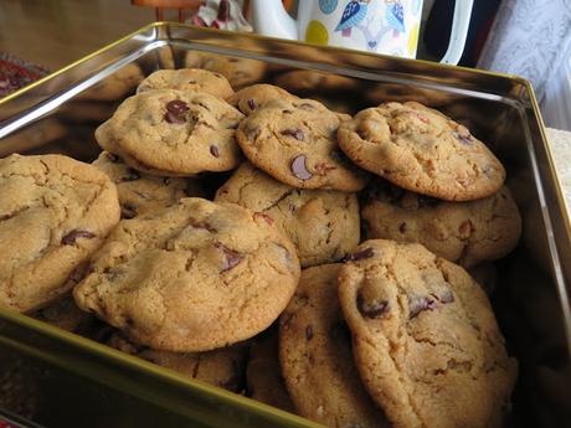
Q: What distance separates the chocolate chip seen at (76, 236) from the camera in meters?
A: 0.233
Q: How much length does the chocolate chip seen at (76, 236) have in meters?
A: 0.010
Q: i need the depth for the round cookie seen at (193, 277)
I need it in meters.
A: 0.215
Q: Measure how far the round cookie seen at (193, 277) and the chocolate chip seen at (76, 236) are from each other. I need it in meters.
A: 0.046
